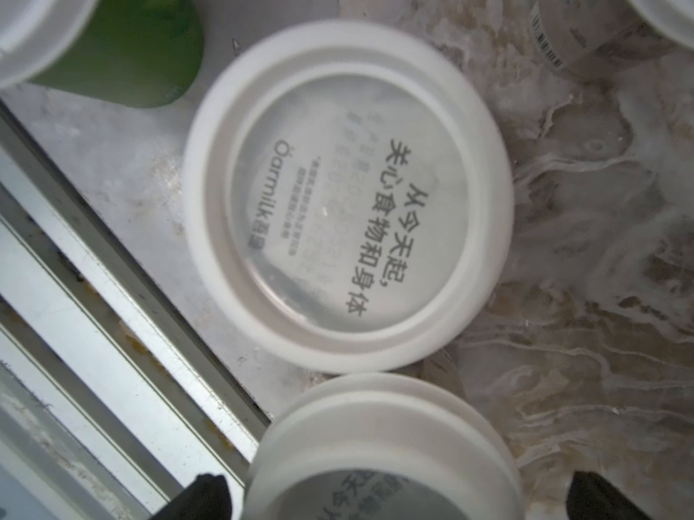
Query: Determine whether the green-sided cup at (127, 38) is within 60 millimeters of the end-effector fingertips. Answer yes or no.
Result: No
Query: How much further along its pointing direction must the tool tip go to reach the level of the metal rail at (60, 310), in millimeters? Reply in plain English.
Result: The fingertips would draw even with the metal rail at (60, 310) after a forward move of 63 millimeters.
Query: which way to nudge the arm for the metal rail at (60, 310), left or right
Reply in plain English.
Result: To reach the metal rail at (60, 310), the hand has to go left.
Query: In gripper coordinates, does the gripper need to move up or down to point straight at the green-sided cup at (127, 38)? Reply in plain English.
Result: In the end effector's frame, pointing straight at the green-sided cup at (127, 38) requires the gripper to move up.
